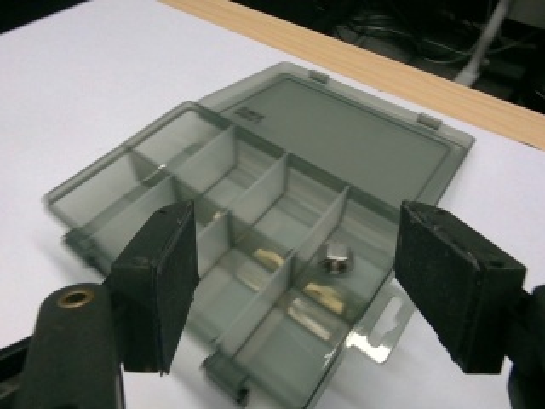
Estimate the distance between the camera and the surface at x=67, y=77. 378mm.
How long would a straight line from the surface at x=2, y=101 to the surface at x=67, y=77 be? 64mm.
Am I right that the surface at x=384, y=282 is closer to the camera than the surface at x=324, y=137, or not? True or false? True.
Is the gap between the camera and the surface at x=372, y=67 smaller than 340mm? True or false? False.
Give me the range from the camera to the surface at x=307, y=137. 318mm.
